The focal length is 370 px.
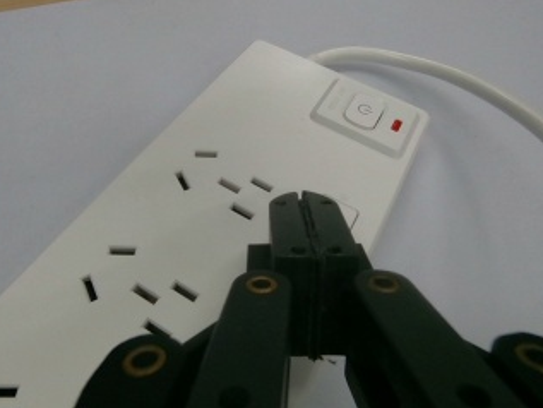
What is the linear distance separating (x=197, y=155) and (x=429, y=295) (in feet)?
0.328

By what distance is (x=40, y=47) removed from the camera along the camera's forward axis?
19.0 cm

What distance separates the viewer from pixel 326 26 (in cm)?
22.2

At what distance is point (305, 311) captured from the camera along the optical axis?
0.263 feet

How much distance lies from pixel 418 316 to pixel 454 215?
11.1cm

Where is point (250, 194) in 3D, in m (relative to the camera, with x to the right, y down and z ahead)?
(-0.007, -0.003, 0.126)

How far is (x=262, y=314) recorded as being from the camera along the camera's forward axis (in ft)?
0.211

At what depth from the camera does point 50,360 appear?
0.306 ft

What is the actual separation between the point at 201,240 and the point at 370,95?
9.3 centimetres

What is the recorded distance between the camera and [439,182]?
0.552 feet

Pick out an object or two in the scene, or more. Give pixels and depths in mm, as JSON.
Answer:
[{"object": "white power strip", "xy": [182, 230], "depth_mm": 116}]

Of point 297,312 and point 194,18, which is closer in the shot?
point 297,312

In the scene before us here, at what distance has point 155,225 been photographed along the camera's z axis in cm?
11.6

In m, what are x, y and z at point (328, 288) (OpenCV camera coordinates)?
(0.012, 0.018, 0.079)

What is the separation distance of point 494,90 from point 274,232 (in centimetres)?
13.2

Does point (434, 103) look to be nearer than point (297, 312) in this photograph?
No

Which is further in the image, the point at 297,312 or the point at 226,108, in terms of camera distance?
the point at 226,108

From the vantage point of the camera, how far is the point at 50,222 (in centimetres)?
14.0
